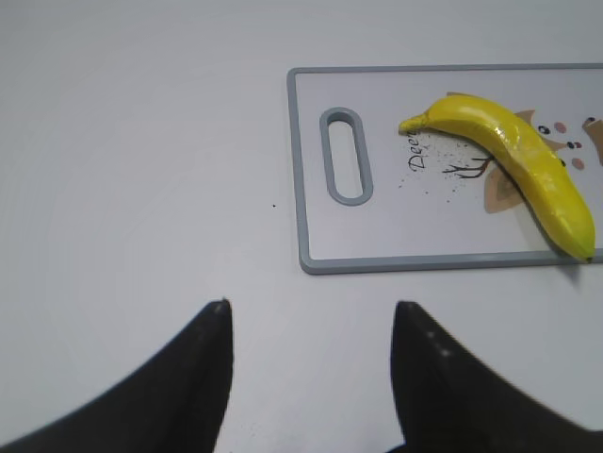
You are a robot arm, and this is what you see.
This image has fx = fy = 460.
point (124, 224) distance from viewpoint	0.38 m.
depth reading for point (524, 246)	0.37 m.
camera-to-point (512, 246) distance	0.37 m.
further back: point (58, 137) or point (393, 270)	Point (58, 137).
